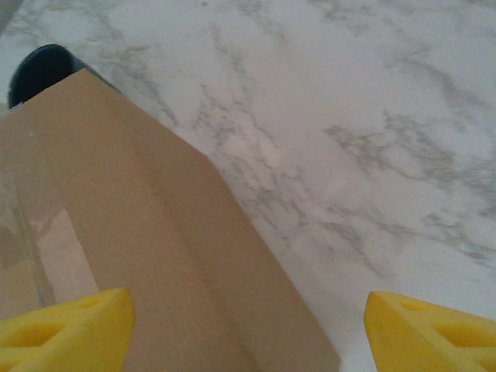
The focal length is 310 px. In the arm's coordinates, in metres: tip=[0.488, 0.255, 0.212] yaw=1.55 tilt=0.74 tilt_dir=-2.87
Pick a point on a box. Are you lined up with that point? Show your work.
Box: at (163, 229)
Spot straight below the gripper: (304, 285)
Offset right in the image ≈ -0.052 m
Offset up in the image ≈ 0.029 m
Image right, in the arm's axes = (cos(yaw), sin(yaw)) = (cos(1.55), sin(1.55)) = (0.021, 1.000)
Image up, in the arm's axes = (-sin(yaw), cos(yaw)) = (-1.000, 0.021)
Move = offset right · image right + offset up · image up = -0.052 · (0.021, 1.000) + 0.029 · (-1.000, 0.021) = (-0.030, -0.051) m
Target = tip + move = (0.488, 0.255) + (-0.030, -0.051) = (0.458, 0.204) m
Distance to move = √((-0.030)² + (-0.051)²) = 0.059 m
Lined up (within 0.02 m)? 0.059 ≥ 0.02, so no
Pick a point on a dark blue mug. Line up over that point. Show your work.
Dark blue mug: at (49, 63)
Spot straight below the gripper: (304, 285)
Offset right in the image ≈ -0.265 m
Offset up in the image ≈ 0.233 m
Image right, in the arm's axes = (cos(yaw), sin(yaw)) = (cos(1.55), sin(1.55)) = (0.021, 1.000)
Image up, in the arm's axes = (-sin(yaw), cos(yaw)) = (-1.000, 0.021)
Move = offset right · image right + offset up · image up = -0.265 · (0.021, 1.000) + 0.233 · (-1.000, 0.021) = (-0.239, -0.260) m
Target = tip + move = (0.488, 0.255) + (-0.239, -0.260) = (0.249, -0.005) m
Distance to move = √((-0.239)² + (-0.260)²) = 0.353 m
Lined up already (within 0.02 m)? 0.353 ≥ 0.02, so no
